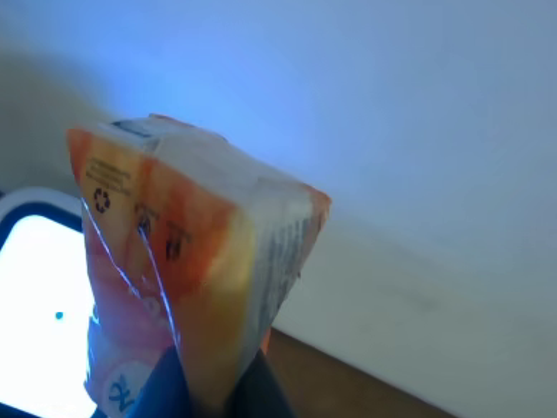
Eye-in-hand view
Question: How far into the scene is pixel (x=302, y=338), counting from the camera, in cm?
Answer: 33.0 cm.

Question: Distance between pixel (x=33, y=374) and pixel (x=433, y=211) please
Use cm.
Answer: 18.5 cm.

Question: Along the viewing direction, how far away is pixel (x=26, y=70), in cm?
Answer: 19.8 cm.

